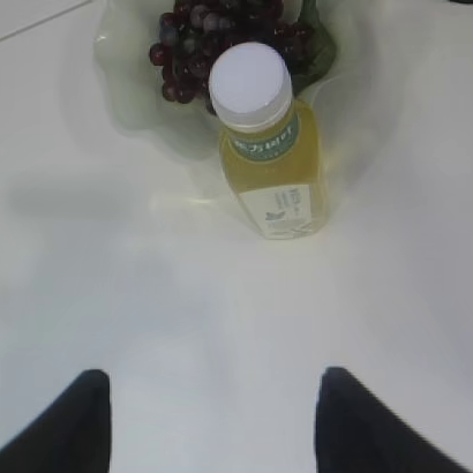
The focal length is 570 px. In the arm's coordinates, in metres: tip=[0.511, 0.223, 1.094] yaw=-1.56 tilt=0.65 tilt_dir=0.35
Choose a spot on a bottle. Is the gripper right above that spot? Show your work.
Bottle: at (268, 149)
Going straight down, the gripper lands at: (311, 400)
Gap right in the picture ≈ -0.009 m
Gap up in the picture ≈ 0.135 m
Picture right, in the arm's axes = (cos(yaw), sin(yaw)) = (cos(-1.56), sin(-1.56)) = (0.011, -1.000)
Picture up, in the arm's axes = (-sin(yaw), cos(yaw)) = (1.000, 0.011)
Move = gap right × picture right + gap up × picture up = -0.009 × (0.011, -1.000) + 0.135 × (1.000, 0.011) = (0.135, 0.010) m
Goal = tip + move = (0.511, 0.223) + (0.135, 0.010) = (0.646, 0.233) m
Length of the move = √(0.135² + 0.010²) = 0.135 m
Lined up (within 0.02 m)? 0.135 ≥ 0.02, so no
